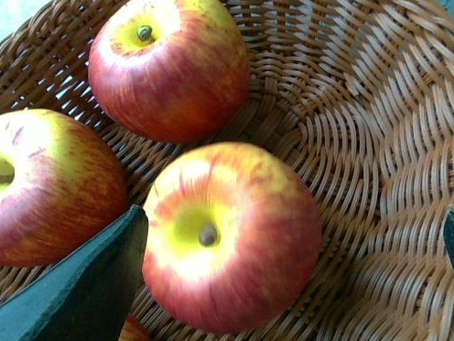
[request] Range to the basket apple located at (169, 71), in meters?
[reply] About 0.149 meters.
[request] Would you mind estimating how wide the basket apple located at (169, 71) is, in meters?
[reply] About 0.072 meters across.
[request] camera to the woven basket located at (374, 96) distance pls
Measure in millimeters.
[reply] It's roughly 207 millimeters from the lens.
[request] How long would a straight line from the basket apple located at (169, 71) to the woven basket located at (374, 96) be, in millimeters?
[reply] Just about 118 millimeters.
